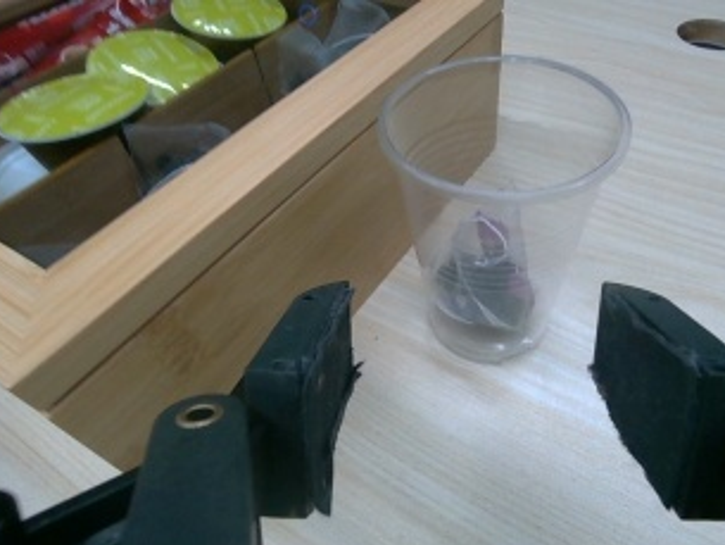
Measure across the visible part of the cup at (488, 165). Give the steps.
Actual size ~ 8.7 cm
Edges: (428, 298), (537, 57)
Size in pixels = sqrt((537 - 428)**2 + (298 - 57)**2) = 265 px
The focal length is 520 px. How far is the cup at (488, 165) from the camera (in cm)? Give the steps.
Distance = focal length * actual size / size in pixels = 520 * 8.7 / 265 = 17.1 cm
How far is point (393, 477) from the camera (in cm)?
17.6
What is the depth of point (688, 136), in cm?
29.2
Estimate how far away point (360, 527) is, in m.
0.166
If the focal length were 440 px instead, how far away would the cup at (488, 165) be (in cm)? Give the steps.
Distance = focal length * actual size / size in pixels = 440 * 8.7 / 265 = 14.4 cm
